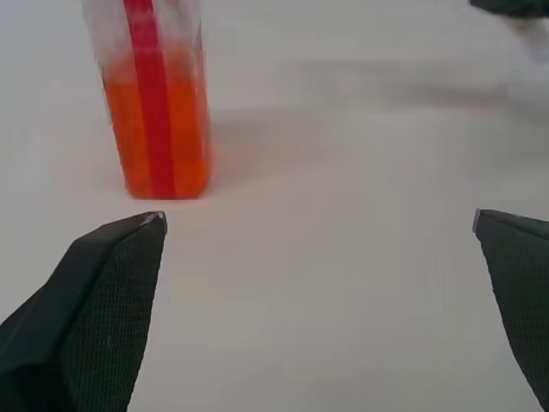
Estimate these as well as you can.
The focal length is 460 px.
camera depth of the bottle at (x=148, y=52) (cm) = 20
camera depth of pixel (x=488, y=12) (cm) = 25
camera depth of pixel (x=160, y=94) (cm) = 21
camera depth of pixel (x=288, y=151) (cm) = 26
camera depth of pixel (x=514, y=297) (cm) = 9
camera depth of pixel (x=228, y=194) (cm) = 23
